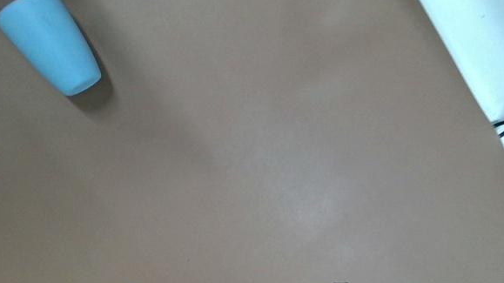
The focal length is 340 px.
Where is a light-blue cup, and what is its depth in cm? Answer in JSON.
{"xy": [38, 23], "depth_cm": 38.3}
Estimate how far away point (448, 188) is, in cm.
54.7
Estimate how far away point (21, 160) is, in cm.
46.7
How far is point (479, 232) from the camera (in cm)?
56.4
